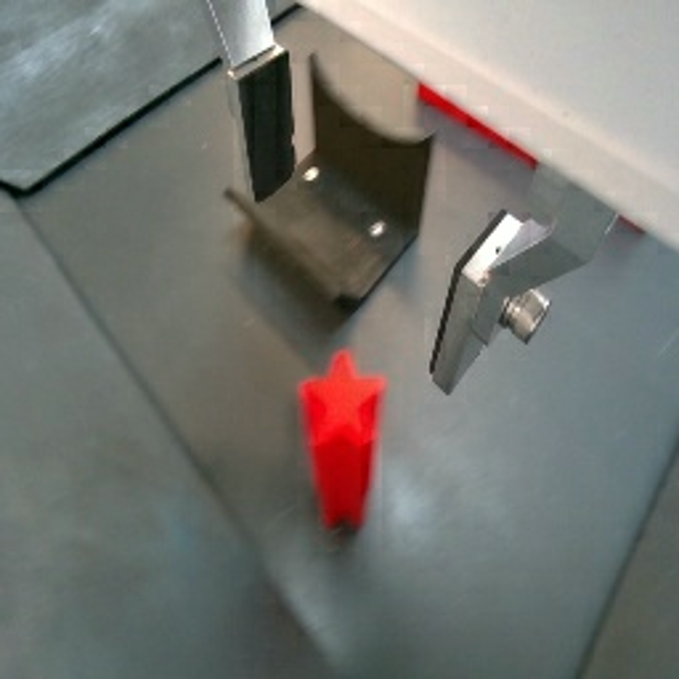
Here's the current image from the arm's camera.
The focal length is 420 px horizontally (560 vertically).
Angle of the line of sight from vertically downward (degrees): 33
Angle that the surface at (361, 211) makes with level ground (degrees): 1
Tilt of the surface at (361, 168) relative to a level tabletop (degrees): 86
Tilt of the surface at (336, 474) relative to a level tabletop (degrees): 90
